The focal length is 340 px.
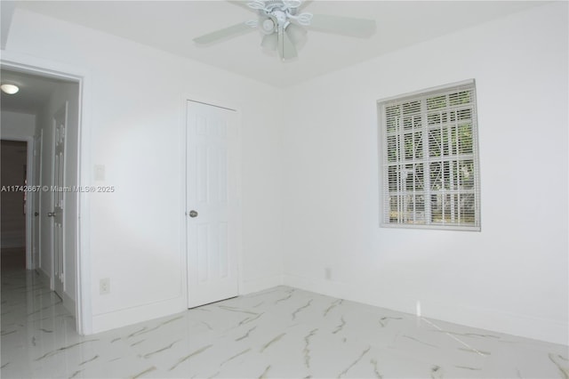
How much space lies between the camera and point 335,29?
2.05 m

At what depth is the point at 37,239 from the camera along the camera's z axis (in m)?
5.10

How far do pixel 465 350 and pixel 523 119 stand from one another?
70.1 inches

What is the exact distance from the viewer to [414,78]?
3156mm

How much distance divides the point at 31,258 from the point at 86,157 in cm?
373

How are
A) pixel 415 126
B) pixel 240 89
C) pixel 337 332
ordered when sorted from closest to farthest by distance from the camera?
1. pixel 337 332
2. pixel 415 126
3. pixel 240 89

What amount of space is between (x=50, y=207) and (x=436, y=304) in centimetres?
445

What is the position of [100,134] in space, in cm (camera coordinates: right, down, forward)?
(-156, -46, 283)

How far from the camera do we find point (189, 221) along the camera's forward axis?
11.1 ft

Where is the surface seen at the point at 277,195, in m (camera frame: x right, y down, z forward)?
(-0.09, 0.07, 4.30)

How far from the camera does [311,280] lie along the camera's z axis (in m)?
3.93

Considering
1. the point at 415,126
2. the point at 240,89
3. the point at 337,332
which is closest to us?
the point at 337,332

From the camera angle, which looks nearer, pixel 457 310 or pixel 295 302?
pixel 457 310

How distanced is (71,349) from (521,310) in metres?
3.37

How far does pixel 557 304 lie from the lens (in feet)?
7.98

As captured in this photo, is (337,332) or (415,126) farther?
(415,126)

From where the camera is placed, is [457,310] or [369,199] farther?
[369,199]

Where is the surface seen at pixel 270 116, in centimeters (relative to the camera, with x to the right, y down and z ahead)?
(-18, -92, 426)

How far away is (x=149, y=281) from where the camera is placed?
10.1 ft

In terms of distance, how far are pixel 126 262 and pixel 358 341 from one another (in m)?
2.04

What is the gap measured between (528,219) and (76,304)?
3.70 meters

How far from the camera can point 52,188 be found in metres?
3.86

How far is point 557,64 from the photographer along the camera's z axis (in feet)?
8.06
